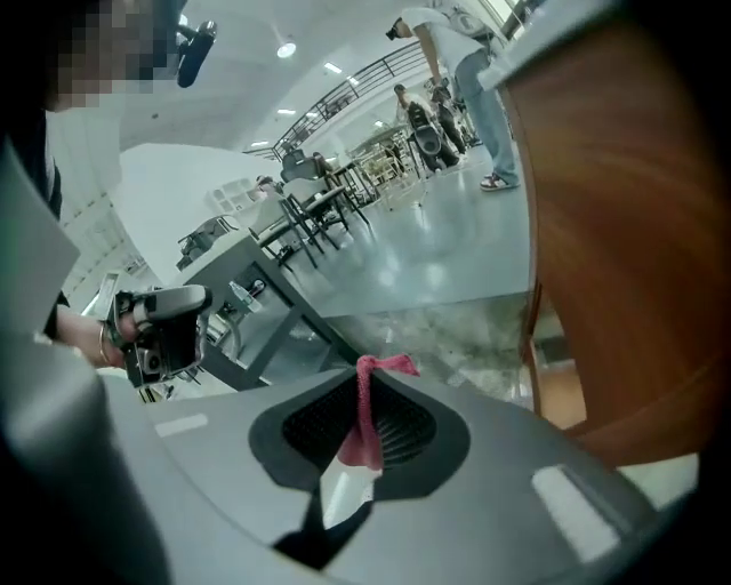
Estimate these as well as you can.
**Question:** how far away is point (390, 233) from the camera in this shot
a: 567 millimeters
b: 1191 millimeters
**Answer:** b

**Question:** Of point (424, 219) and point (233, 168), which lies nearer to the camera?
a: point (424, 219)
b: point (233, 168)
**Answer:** a

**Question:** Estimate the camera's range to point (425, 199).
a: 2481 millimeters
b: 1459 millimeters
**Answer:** b

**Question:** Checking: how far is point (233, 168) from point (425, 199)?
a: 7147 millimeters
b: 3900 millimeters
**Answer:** b

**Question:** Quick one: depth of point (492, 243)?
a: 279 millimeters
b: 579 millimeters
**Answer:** b

